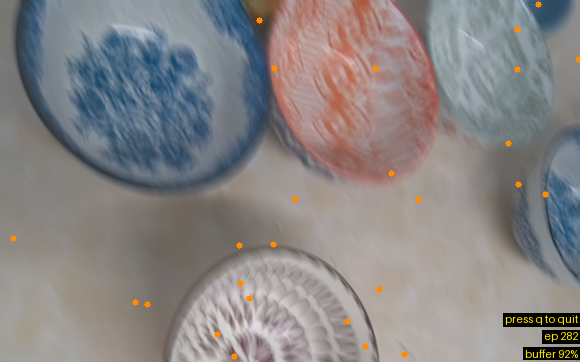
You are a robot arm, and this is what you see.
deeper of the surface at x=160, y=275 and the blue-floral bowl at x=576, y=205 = The blue-floral bowl at x=576, y=205.
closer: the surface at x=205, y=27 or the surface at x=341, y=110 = The surface at x=205, y=27.
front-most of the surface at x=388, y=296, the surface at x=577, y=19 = The surface at x=388, y=296.
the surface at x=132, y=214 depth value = 10.5 in.
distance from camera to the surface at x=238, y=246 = 11.4 in.
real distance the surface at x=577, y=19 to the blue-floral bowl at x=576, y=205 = 8.3 in.
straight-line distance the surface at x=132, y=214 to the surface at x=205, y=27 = 4.3 in.
